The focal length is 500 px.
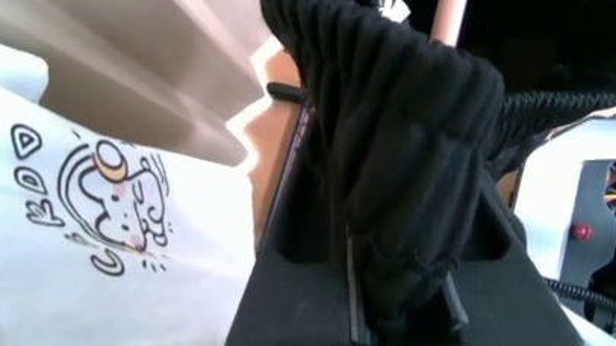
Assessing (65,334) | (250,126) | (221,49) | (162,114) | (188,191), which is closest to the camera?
(65,334)

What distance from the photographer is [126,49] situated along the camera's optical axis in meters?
0.86

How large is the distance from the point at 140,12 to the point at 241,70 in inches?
14.60

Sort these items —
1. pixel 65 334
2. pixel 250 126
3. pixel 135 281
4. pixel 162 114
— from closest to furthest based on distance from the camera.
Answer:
1. pixel 65 334
2. pixel 135 281
3. pixel 162 114
4. pixel 250 126

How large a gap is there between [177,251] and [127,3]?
408mm

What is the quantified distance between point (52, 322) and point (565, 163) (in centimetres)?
88.0

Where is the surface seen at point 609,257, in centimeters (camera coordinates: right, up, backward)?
(54.5, -15.4, -86.7)

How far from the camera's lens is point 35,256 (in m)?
0.39

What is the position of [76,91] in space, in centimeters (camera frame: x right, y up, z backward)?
(-30.9, 11.1, -67.1)

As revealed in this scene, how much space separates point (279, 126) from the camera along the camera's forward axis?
1.33 m

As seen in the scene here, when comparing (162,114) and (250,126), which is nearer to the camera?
(162,114)

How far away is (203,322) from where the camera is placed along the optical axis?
492 millimetres

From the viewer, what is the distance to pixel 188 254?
0.67 m

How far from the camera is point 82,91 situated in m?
0.68

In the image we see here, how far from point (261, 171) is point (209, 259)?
2.012 feet

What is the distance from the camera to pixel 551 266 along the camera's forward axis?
88.7 centimetres

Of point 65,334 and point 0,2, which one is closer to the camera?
point 65,334

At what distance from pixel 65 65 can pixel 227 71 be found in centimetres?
51.1

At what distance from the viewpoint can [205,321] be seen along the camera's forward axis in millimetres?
498

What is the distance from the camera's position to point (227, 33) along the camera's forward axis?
117.8 cm

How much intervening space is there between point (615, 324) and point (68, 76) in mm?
969

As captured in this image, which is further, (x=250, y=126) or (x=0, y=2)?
(x=250, y=126)

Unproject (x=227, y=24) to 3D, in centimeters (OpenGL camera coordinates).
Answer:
(-19.2, 36.0, -118.0)
